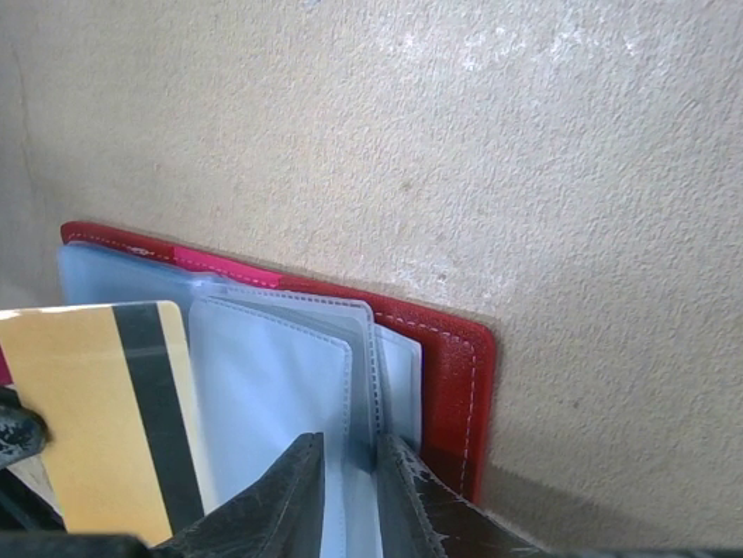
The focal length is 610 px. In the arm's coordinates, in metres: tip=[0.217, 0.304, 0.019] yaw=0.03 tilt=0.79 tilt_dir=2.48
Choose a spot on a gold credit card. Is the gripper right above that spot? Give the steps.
Gold credit card: at (94, 357)
Going straight down, the gripper lands at: (360, 446)
Gap right in the image ≈ -0.079 m
Gap up in the image ≈ 0.012 m
Image right, in the arm's axes = (cos(yaw), sin(yaw)) = (cos(0.03), sin(0.03)) = (1.000, 0.030)
Image up, in the arm's axes = (-sin(yaw), cos(yaw)) = (-0.030, 1.000)
Move = gap right × image right + gap up × image up = -0.079 × (1.000, 0.030) + 0.012 × (-0.030, 1.000) = (-0.079, 0.010) m
New position = tip + move = (0.217, 0.304) + (-0.079, 0.010) = (0.138, 0.314) m
Length of the move = √((-0.079)² + 0.010²) = 0.080 m
Lined up (within 0.02 m)? 0.080 ≥ 0.02, so no
